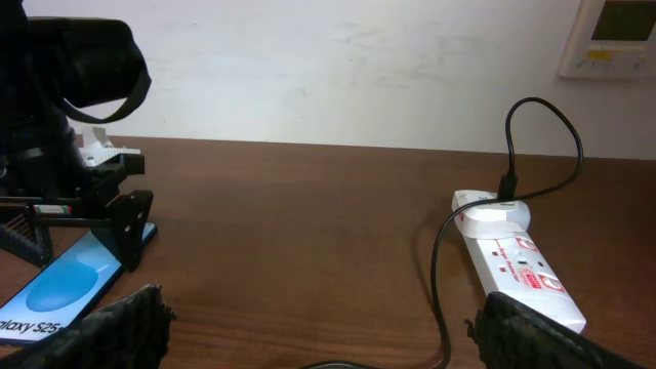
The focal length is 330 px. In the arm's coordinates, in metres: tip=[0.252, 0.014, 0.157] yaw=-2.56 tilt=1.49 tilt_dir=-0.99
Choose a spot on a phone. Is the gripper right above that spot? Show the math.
Phone: pixel (62, 292)
Where the gripper would land: below the picture
Error right in the picture ≈ -0.241 m
Error up in the picture ≈ 0.145 m
Picture right, in the arm's axes = (cos(yaw), sin(yaw)) = (cos(-2.56), sin(-2.56)) = (-0.836, -0.549)
Picture up, in the arm's axes = (-sin(yaw), cos(yaw)) = (0.549, -0.836)
Move = error right × picture right + error up × picture up = -0.241 × (-0.836, -0.549) + 0.145 × (0.549, -0.836) = (0.281, 0.011) m
Goal = tip + move = (0.252, 0.014) + (0.281, 0.011) = (0.533, 0.025) m
Length of the move = √(0.281² + 0.011²) = 0.281 m
Lined up (within 0.02 m)? 0.281 ≥ 0.02, so no
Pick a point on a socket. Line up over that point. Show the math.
Socket: pixel (513, 260)
Where the gripper would land: below the picture
Error right in the picture ≈ 0.179 m
Error up in the picture ≈ 0.176 m
Picture right, in the arm's axes = (cos(yaw), sin(yaw)) = (cos(-2.56), sin(-2.56)) = (-0.836, -0.549)
Picture up, in the arm's axes = (-sin(yaw), cos(yaw)) = (0.549, -0.836)
Move = error right × picture right + error up × picture up = 0.179 × (-0.836, -0.549) + 0.176 × (0.549, -0.836) = (-0.053, -0.245) m
Goal = tip + move = (0.252, 0.014) + (-0.053, -0.245) = (0.199, -0.231) m
Length of the move = √((-0.053)² + (-0.245)²) = 0.251 m
Lined up already (within 0.02 m)? 0.251 ≥ 0.02, so no
